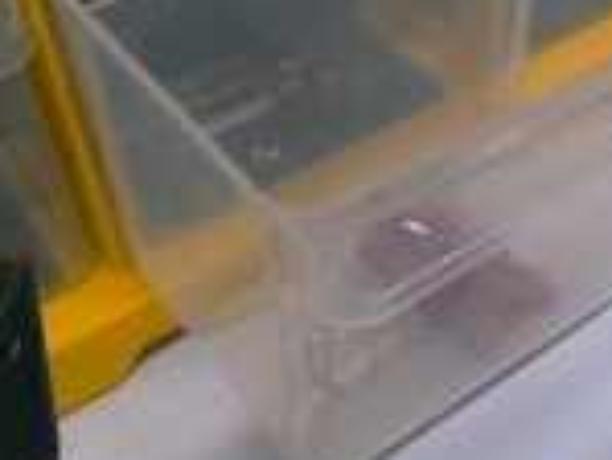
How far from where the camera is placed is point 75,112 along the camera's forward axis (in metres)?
0.185

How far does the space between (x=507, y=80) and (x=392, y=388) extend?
0.344 feet

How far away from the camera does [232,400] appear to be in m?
0.222

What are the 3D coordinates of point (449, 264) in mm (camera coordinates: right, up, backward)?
(21, -5, -126)

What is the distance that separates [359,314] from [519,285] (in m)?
0.066

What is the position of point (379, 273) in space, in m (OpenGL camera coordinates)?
(0.010, -0.006, -0.120)

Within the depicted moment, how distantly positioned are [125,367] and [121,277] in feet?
0.075

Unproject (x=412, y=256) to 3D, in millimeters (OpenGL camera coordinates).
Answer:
(15, -4, -123)

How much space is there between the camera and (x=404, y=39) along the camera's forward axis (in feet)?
0.692

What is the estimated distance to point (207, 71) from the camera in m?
0.185

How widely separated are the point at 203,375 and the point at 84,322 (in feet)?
0.108

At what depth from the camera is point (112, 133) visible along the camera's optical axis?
16.9cm

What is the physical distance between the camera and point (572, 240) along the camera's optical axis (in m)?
0.177

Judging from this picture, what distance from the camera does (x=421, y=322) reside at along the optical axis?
16.1 centimetres

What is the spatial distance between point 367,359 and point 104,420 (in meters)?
0.090

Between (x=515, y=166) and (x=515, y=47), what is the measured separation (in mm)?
115

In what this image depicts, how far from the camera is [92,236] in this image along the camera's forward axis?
0.216 metres

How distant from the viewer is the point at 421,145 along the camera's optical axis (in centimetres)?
23.6
